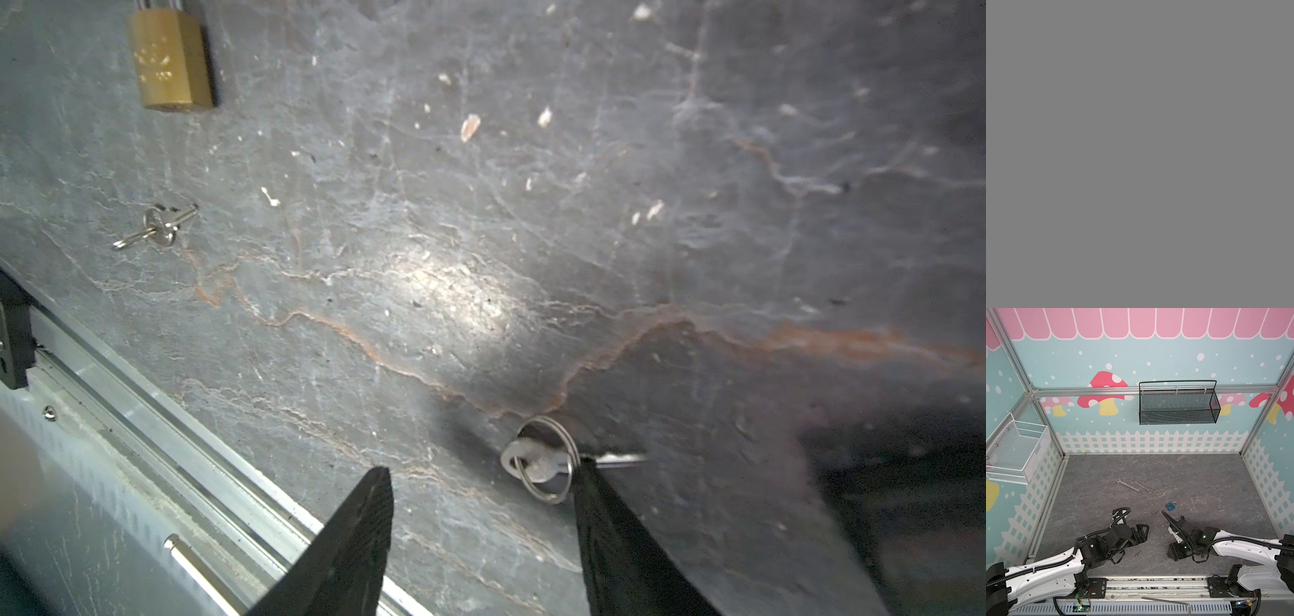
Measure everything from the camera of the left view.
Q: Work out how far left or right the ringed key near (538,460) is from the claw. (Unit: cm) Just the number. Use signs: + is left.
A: -1.7
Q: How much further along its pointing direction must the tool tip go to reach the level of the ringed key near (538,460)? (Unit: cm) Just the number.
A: 0.9
